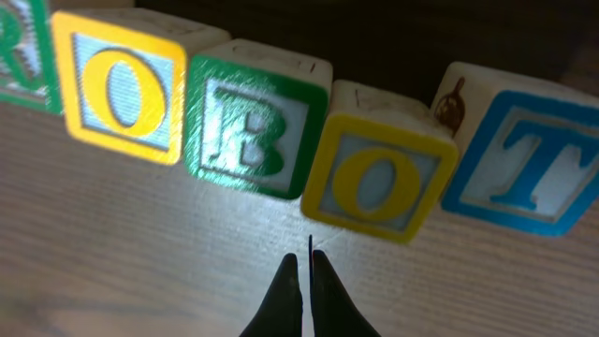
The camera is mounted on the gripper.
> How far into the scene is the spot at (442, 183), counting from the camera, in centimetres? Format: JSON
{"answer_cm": 6.7}
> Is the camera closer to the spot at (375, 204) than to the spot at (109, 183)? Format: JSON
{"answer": true}
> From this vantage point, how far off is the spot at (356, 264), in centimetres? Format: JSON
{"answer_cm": 12.2}
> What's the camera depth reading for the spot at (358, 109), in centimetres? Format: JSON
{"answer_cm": 6.6}
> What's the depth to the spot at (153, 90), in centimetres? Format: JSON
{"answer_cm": 6.6}
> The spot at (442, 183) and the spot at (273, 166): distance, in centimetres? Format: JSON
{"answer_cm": 3.8}
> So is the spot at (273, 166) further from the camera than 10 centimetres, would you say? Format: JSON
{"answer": false}
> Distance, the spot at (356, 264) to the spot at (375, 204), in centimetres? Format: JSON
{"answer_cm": 5.9}
